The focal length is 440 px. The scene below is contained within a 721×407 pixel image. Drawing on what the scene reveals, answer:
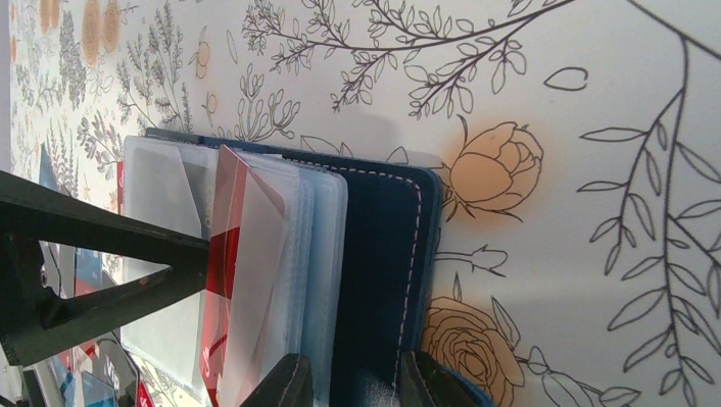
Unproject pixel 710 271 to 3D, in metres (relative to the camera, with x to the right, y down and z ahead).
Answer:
(0.049, 0.010, 0.061)

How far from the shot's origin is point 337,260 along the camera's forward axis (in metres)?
0.097

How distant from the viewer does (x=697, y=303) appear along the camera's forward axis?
6.2 cm

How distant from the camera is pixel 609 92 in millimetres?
70

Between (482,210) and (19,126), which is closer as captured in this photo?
(482,210)

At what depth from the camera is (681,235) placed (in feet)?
0.207

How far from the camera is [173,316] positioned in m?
0.170

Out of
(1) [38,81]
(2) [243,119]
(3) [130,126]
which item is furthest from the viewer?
(1) [38,81]

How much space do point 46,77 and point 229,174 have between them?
35.3cm

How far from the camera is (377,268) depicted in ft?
0.324

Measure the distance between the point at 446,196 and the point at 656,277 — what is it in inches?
1.54

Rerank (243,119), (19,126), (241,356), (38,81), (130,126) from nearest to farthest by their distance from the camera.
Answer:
(241,356)
(243,119)
(130,126)
(38,81)
(19,126)

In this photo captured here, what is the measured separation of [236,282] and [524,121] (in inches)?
3.45

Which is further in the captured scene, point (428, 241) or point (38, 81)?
point (38, 81)

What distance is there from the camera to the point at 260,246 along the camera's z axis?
11.0 centimetres

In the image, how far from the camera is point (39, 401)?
43.1 cm

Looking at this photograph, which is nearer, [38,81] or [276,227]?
[276,227]

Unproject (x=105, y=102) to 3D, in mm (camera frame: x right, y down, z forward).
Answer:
(-151, -60, 257)

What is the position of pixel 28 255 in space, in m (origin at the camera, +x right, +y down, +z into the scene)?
(-0.107, 0.017, 0.138)

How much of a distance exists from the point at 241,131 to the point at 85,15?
21.3cm

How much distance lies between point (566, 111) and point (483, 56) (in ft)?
0.065

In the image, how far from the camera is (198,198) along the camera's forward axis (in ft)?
0.502
